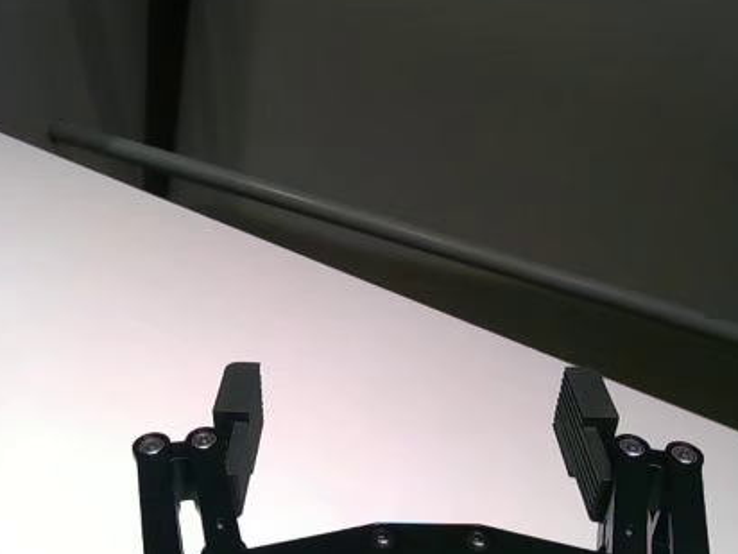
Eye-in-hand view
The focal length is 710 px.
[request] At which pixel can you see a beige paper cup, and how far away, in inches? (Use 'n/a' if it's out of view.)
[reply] n/a
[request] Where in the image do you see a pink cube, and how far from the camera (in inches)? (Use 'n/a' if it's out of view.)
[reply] n/a
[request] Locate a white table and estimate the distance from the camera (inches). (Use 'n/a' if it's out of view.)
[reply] 56,257, 16.1 in
